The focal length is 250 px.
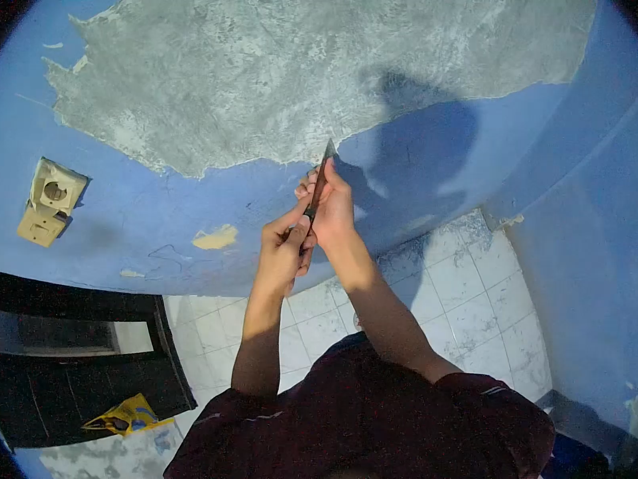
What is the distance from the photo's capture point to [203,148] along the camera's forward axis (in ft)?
0.881

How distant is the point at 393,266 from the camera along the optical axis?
143.9cm

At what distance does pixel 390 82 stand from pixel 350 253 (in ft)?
0.821

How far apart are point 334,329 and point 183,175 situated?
4.570 feet

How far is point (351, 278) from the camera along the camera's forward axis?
0.359 metres

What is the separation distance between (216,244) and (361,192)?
365mm

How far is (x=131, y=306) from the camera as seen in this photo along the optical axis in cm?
170.8

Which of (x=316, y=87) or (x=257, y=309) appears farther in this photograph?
(x=257, y=309)

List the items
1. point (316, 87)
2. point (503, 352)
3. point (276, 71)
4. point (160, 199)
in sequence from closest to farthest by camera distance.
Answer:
point (276, 71)
point (316, 87)
point (160, 199)
point (503, 352)

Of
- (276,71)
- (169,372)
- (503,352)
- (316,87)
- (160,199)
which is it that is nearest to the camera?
(276,71)

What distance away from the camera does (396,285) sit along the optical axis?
1.456 m

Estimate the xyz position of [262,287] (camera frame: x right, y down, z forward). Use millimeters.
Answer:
(-74, 62, 309)

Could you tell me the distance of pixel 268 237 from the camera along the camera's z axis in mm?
318

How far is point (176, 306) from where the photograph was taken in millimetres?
1875

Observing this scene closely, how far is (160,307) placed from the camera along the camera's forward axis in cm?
189.8

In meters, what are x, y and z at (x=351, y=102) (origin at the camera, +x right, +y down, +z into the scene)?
(0.043, -0.184, 0.290)

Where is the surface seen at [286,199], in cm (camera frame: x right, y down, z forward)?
(-6.1, -7.5, 45.5)

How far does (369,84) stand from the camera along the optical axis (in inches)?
10.47

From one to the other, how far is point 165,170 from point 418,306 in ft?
4.796

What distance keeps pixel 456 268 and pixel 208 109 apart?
4.906 feet

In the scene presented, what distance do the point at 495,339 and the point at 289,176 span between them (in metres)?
1.539

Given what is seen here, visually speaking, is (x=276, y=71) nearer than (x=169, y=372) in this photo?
Yes

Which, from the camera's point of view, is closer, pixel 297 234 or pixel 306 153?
pixel 297 234
